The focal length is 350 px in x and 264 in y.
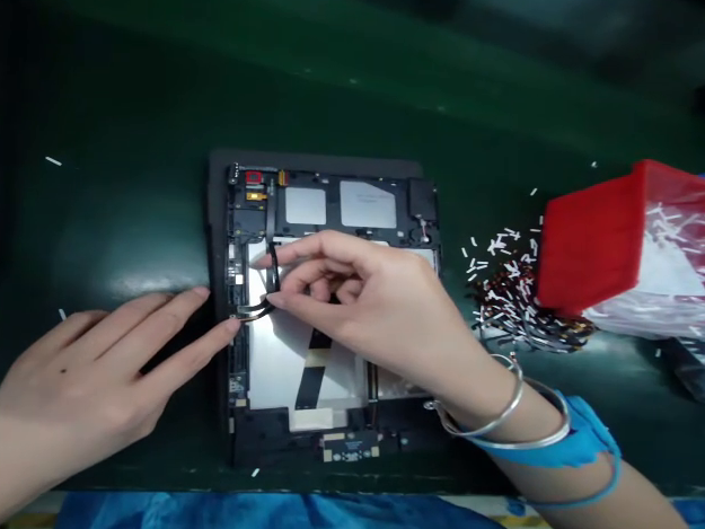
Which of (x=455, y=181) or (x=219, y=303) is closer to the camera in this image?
(x=219, y=303)

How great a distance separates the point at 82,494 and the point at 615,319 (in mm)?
466

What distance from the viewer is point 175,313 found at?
6.05 inches

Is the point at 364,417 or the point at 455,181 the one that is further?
the point at 455,181

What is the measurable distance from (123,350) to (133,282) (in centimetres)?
9.0

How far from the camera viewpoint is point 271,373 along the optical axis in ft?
0.650

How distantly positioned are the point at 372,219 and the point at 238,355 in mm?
148

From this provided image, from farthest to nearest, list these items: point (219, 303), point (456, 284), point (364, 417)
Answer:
point (456, 284)
point (364, 417)
point (219, 303)

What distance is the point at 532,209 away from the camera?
361 mm

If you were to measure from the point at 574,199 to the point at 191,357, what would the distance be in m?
0.330

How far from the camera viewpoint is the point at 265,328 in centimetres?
20.2

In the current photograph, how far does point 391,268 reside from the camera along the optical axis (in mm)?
168

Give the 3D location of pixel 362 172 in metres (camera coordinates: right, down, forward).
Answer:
(0.003, -0.082, 0.256)

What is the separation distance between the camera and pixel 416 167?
0.281 meters

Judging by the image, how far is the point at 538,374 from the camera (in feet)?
1.096

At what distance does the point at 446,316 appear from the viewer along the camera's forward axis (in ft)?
0.556

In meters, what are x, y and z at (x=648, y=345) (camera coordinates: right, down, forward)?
(0.259, 0.102, 0.399)

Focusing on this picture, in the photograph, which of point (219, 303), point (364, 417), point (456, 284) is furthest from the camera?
point (456, 284)

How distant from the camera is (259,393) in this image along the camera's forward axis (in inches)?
7.54

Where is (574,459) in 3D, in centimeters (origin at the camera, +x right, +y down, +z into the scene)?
(10.3, 12.6, 19.5)

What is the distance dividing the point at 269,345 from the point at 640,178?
28.3 cm

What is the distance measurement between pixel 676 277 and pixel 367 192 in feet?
0.795
